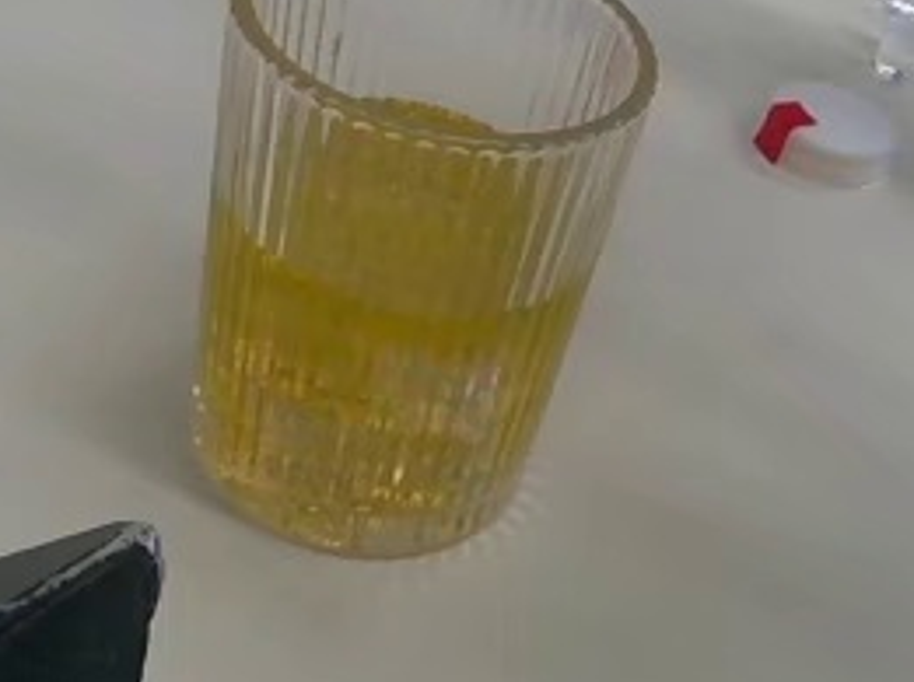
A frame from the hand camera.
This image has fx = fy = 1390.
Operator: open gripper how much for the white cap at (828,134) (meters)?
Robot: I'd say 0.037m.
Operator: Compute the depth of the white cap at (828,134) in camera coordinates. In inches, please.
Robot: Approximately 14.9in.
